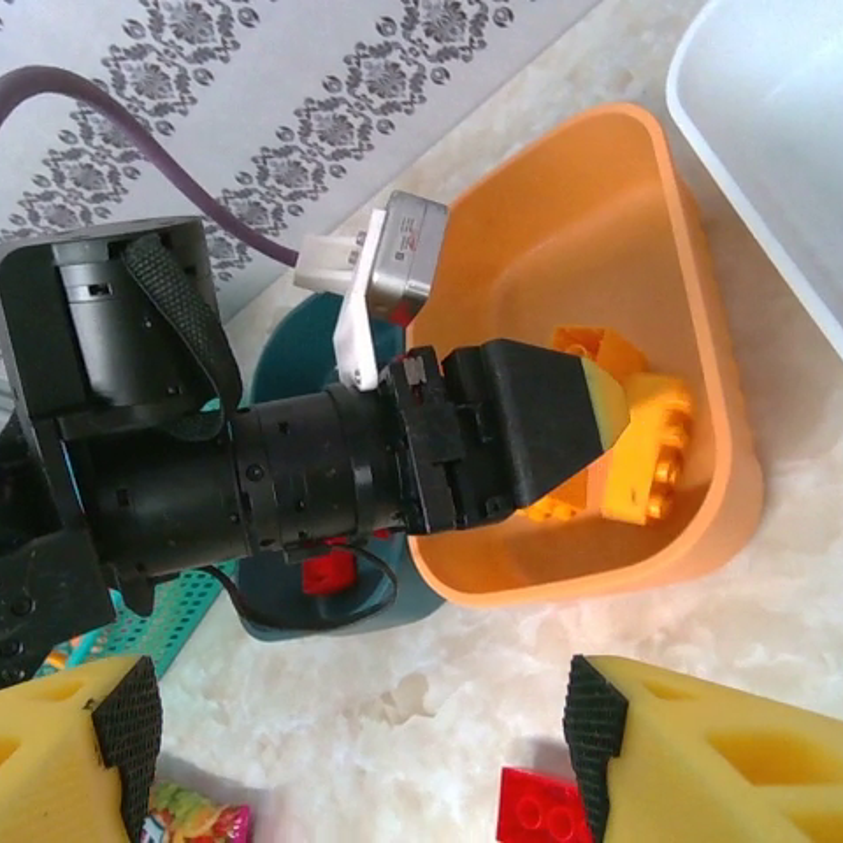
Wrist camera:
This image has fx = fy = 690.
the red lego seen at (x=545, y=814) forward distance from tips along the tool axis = 129 mm
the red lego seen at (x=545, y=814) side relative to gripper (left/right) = Right
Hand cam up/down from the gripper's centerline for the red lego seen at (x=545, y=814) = Down
